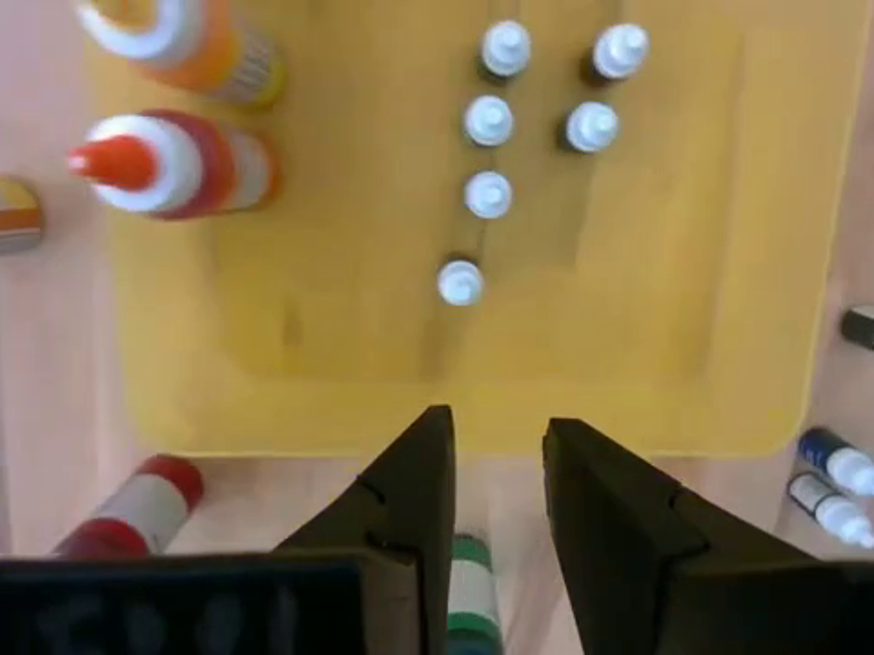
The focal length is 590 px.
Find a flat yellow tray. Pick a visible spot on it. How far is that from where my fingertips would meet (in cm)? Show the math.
Where the fingertips would meet: pixel (507, 436), depth ~ 11.0 cm
Flat yellow tray: pixel (321, 273), depth ~ 27.1 cm
Forward = object depth - fingertip depth = 27.1 - 11.0 = 16.1 cm
Right of the fingertips ~ -7.1 cm
Down from the fingertips ~ -4.6 cm
Total distance = sqrt(forward**2 + right**2 + down**2) = sqrt(16.1**2 + (-7.1)**2 + (-4.6)**2) = 18.2 cm
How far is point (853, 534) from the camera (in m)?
0.264
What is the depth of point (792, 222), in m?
0.270
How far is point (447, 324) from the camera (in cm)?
27.8
